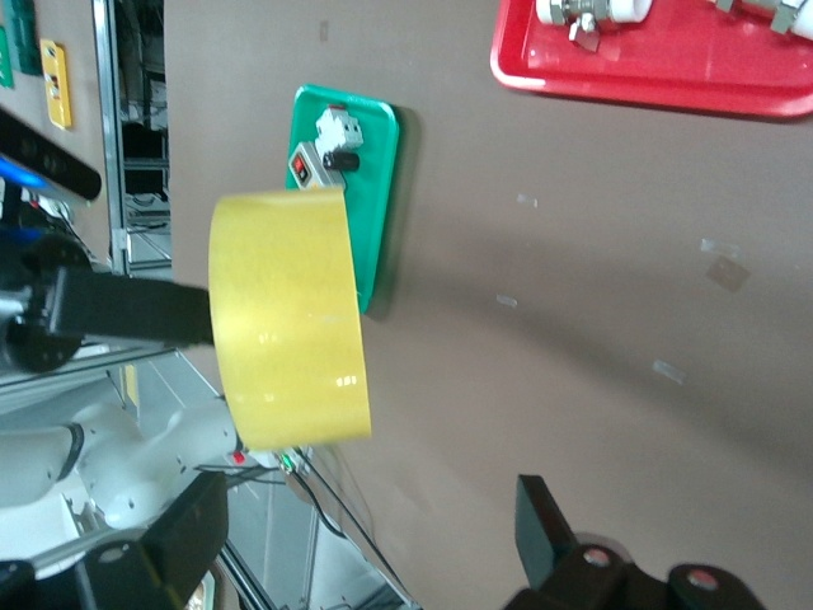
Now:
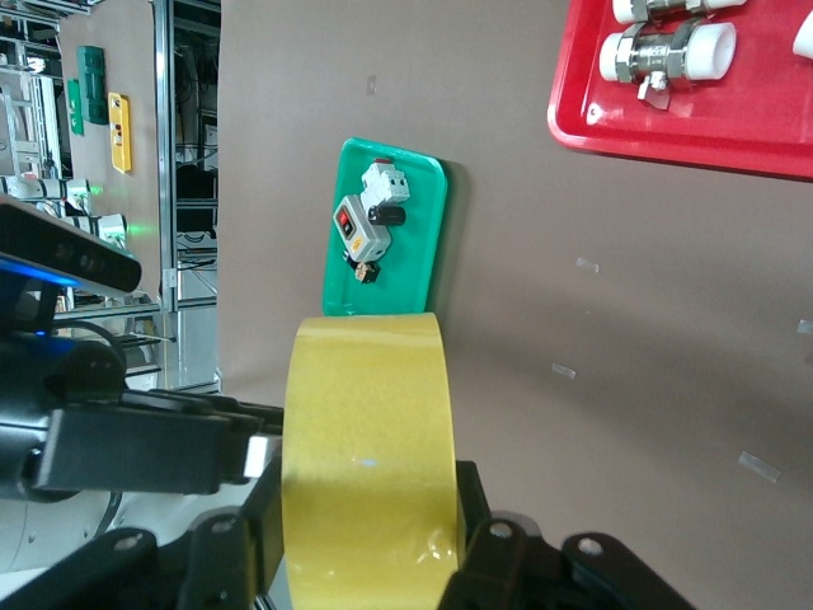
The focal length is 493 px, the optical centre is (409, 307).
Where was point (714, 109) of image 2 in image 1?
[636, 51]
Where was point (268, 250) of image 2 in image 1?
hidden
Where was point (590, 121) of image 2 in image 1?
[529, 63]
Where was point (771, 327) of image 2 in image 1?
[681, 248]
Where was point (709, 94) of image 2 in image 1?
[632, 37]
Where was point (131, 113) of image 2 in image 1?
[68, 64]
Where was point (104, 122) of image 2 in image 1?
[38, 73]
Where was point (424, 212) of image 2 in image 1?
[377, 158]
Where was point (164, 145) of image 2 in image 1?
[107, 102]
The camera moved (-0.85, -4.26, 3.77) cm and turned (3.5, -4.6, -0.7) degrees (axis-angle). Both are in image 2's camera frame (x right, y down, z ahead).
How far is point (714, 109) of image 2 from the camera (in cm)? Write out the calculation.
In image 1: (636, 51)
Lens distortion: small
Without the rotation = (636, 51) rotated by (-3.5, 4.6, 0.7) degrees = (681, 82)
Shift in x = 681 − 714 = -33 px
Pixels from centre = 681 − 409 = 272 px
Depth = (focal length × move right − pixels from centre × move ahead) / shift = (493 × (-0.85) − 272 × 3.77) / (-33) = (-419.05 − 1025.44) / (-33) = -1444.49 / (-33) = 43.8 cm
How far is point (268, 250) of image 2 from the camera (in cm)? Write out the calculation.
In image 1: hidden, so can't triangulate
Estimated depth ≈ 117.3 cm
